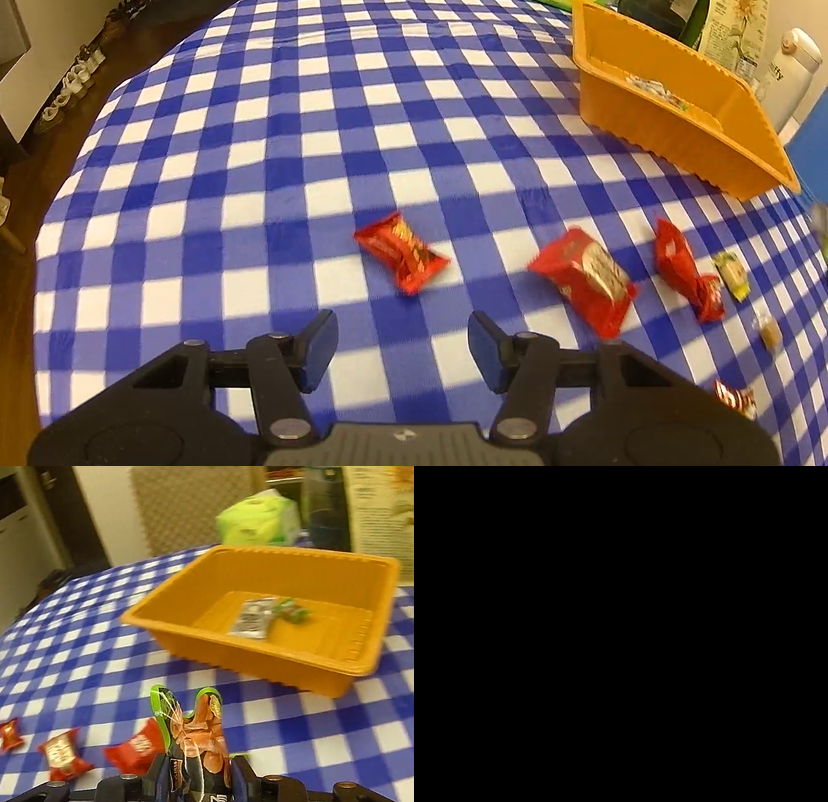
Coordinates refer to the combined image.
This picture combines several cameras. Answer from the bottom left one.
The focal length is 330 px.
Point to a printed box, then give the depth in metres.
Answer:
(385, 491), 0.385 metres

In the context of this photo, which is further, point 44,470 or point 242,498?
point 44,470

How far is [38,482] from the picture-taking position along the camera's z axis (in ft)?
8.94

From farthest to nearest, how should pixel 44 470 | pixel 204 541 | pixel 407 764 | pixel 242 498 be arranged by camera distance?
1. pixel 44 470
2. pixel 204 541
3. pixel 242 498
4. pixel 407 764

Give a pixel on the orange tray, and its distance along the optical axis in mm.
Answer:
(365, 651), 239 mm

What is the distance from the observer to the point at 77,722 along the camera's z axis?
0.34 m

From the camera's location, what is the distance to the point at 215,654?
0.34 metres

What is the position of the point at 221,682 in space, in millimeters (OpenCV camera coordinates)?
(15, 50, 341)

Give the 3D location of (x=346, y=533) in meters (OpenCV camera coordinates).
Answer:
(0.205, -0.155, 0.452)

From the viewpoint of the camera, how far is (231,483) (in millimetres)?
1080

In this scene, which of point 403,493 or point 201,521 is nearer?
point 403,493

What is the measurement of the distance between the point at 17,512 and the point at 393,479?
3.05 meters

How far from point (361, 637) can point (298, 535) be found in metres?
0.33

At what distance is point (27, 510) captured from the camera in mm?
2688

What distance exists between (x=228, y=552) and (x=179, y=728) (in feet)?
1.24

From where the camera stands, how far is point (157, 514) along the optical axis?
1.16 metres

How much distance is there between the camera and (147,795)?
86 mm

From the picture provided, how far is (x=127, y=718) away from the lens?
32.9 centimetres

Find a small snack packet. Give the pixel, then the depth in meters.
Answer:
[254,617], 0.382 meters

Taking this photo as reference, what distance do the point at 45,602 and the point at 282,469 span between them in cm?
91.7
